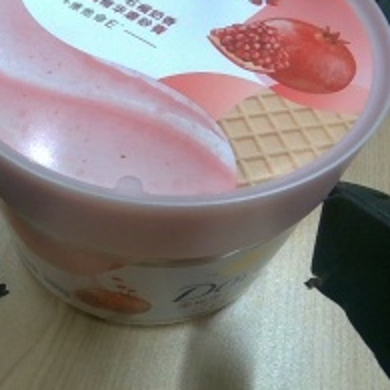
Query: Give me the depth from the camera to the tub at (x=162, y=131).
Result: 7.0 cm
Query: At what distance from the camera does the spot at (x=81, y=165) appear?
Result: 6.5 cm
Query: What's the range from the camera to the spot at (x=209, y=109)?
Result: 7.3 cm
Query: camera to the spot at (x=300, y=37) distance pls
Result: 8.6 cm
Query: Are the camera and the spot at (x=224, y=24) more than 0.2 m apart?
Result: no
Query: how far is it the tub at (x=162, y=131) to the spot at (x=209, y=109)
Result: 0.9 cm
